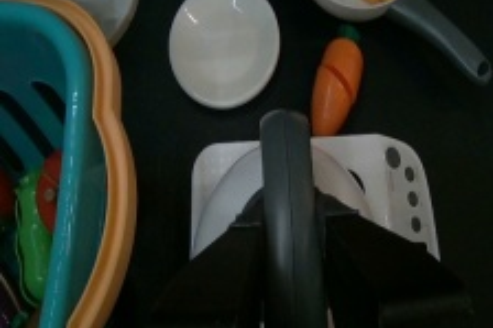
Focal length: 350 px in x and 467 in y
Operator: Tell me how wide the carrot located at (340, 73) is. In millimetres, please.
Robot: 31
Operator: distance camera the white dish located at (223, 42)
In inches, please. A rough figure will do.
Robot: 12
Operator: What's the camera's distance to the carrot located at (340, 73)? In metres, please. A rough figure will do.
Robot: 0.27
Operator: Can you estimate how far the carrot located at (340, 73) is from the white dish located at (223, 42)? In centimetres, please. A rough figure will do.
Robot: 11
